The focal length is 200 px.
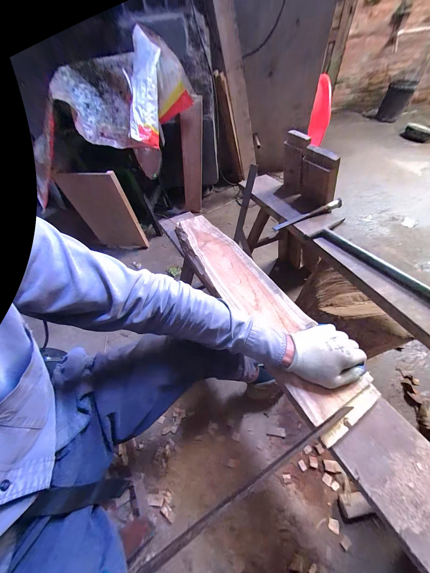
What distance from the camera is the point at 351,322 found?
598mm

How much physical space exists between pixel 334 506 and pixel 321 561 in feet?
0.399

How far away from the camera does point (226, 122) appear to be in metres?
1.404

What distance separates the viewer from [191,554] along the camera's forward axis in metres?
0.543

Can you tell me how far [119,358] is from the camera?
0.444 meters

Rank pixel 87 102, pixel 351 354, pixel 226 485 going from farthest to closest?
pixel 87 102, pixel 226 485, pixel 351 354

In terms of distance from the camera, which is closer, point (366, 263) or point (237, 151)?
point (366, 263)

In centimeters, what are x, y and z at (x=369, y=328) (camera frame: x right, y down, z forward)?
(44.1, 12.0, 56.7)

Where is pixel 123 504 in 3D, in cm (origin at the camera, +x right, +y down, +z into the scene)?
(-28.0, 66.6, 60.6)

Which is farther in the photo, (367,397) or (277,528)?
(277,528)

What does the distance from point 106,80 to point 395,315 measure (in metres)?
1.469

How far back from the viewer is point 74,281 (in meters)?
0.248

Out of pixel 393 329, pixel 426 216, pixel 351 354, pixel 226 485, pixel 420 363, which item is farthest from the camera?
pixel 426 216

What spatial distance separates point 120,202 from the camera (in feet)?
3.782

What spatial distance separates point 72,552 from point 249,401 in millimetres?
579

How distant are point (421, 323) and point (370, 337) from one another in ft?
0.554

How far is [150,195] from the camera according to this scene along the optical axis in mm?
1274

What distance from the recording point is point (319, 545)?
539mm

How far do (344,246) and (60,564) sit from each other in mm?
841

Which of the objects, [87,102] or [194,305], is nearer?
[194,305]

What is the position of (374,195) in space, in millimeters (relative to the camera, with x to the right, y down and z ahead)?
(1250, -711, 1559)

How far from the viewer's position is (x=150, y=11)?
1137 millimetres

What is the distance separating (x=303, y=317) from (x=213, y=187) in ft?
5.179
